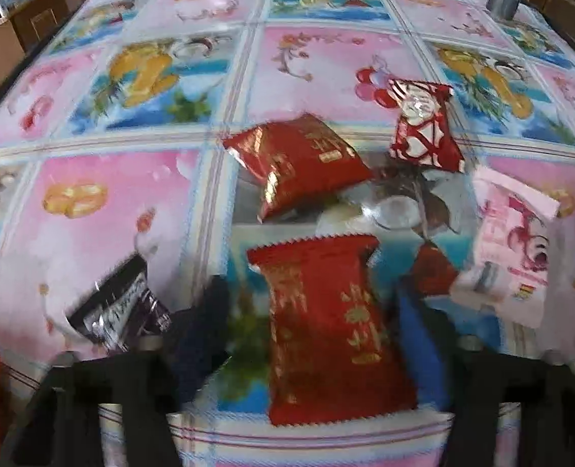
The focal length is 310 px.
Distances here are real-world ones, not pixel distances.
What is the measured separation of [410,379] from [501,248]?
0.223 ft

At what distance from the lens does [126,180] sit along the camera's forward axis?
157 millimetres

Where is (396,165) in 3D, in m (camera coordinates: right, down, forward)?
(0.058, -0.035, 0.157)

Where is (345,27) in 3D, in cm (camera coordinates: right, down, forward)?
(5.0, -18.5, 23.4)

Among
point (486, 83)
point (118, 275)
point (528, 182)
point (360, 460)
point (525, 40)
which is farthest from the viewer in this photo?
point (525, 40)

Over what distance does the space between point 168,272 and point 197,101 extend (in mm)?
116

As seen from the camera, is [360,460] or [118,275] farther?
[118,275]

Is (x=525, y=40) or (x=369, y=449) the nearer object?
(x=369, y=449)

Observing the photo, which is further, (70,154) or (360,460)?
(70,154)

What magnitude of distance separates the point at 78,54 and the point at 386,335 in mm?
372

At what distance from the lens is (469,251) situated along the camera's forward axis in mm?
133

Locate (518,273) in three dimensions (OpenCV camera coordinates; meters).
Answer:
(0.097, 0.020, 0.106)

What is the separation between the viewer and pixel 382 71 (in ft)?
0.652

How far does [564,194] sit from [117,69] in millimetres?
359

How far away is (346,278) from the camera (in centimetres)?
11.0

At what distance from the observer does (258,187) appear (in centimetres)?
15.3

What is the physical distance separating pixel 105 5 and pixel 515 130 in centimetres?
51.4

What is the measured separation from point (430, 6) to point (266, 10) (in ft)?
0.666

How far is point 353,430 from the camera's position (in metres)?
0.101

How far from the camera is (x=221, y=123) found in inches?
6.89

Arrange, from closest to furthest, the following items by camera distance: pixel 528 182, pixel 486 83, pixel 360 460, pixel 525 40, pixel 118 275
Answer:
pixel 360 460 → pixel 118 275 → pixel 528 182 → pixel 486 83 → pixel 525 40

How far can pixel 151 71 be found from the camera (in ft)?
0.681

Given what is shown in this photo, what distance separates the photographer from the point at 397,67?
202mm
